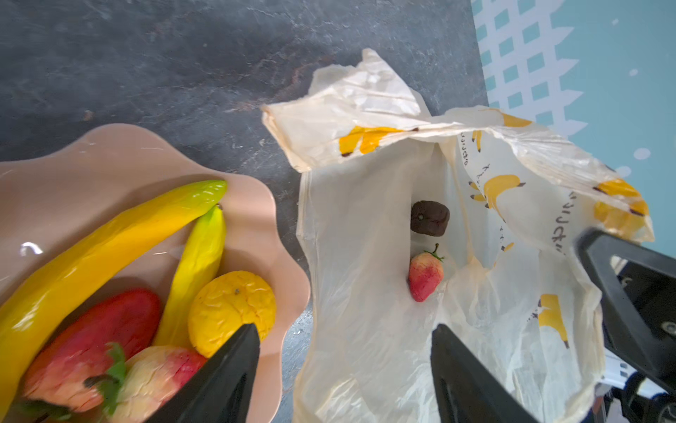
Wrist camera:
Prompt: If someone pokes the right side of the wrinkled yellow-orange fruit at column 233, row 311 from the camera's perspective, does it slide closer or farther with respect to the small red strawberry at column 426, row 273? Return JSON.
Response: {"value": "farther"}

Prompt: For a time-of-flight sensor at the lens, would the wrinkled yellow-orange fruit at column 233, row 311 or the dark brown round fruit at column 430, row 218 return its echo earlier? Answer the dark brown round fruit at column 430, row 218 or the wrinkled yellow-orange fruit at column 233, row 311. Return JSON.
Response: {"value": "the wrinkled yellow-orange fruit"}

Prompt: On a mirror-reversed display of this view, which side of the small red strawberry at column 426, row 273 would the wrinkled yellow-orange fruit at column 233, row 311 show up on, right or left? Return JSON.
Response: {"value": "right"}

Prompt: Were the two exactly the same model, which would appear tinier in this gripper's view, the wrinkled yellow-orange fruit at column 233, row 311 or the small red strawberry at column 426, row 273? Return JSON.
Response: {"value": "the small red strawberry"}

